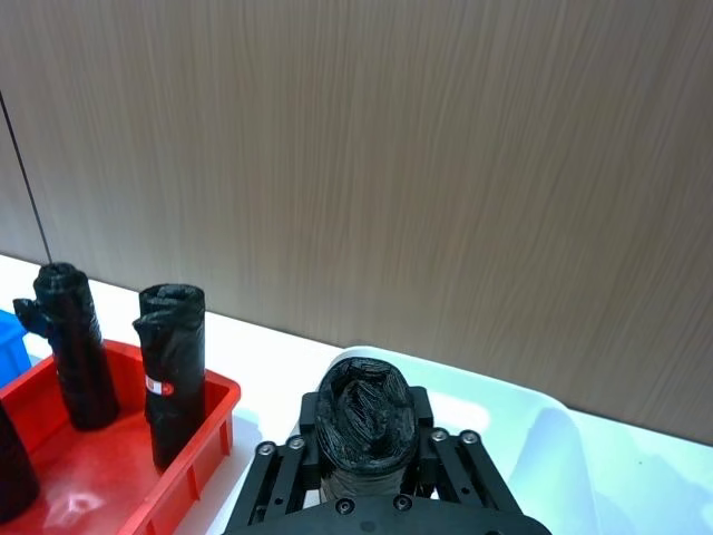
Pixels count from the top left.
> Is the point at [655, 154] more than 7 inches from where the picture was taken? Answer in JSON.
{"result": true}
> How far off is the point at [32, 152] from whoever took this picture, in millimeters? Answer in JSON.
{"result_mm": 545}
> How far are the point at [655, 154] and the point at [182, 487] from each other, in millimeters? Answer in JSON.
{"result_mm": 458}
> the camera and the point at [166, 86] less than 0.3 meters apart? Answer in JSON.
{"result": false}
